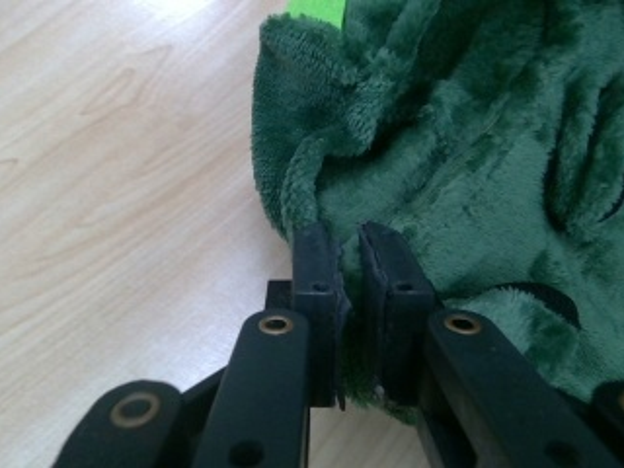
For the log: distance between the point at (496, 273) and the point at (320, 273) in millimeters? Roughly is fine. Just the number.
60
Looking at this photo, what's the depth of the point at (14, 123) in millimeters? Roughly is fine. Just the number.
206
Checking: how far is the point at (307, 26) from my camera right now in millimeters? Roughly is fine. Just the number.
99
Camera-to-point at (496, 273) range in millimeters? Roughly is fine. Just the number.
116
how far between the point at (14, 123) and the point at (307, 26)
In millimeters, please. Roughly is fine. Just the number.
182
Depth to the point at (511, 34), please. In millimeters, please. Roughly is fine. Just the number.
127
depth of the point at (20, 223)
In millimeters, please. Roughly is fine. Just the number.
187
